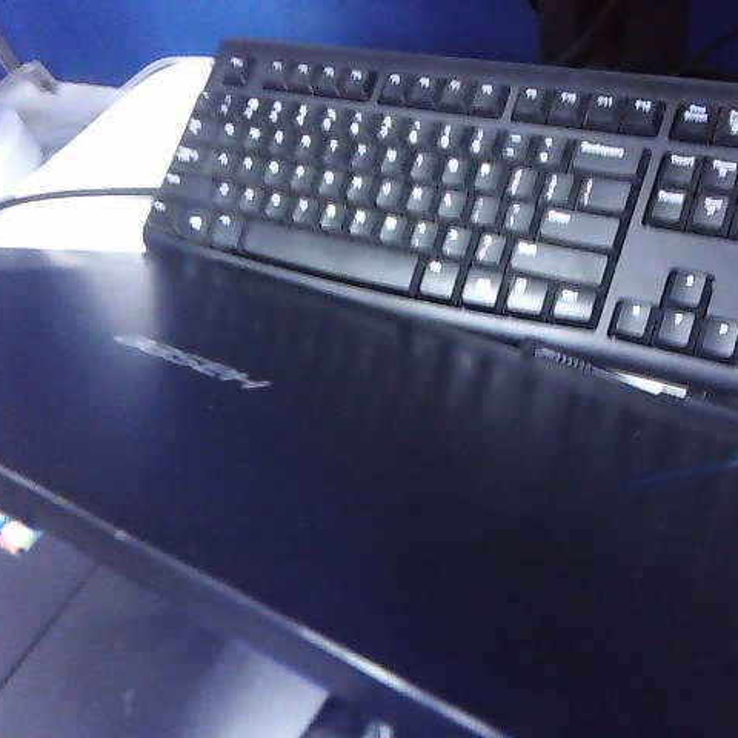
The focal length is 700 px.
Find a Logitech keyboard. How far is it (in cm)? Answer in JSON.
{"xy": [724, 239], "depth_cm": 31.8}
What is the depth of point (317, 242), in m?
0.383
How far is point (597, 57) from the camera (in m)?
0.362
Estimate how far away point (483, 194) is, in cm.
36.1
